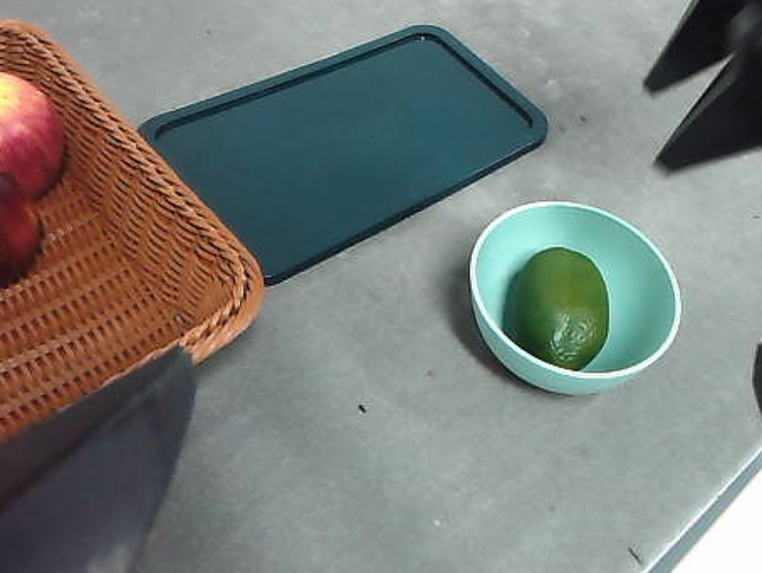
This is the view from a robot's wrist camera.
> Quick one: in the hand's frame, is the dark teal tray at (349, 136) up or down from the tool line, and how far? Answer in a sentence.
Go 9.3cm down.
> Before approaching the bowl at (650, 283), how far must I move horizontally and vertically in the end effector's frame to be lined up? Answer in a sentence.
You'd move 10.2cm right and 14.4cm down.
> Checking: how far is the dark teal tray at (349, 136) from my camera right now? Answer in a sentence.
That's 55.3cm.
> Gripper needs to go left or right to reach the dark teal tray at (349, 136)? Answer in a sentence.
Pretty sure it's left.
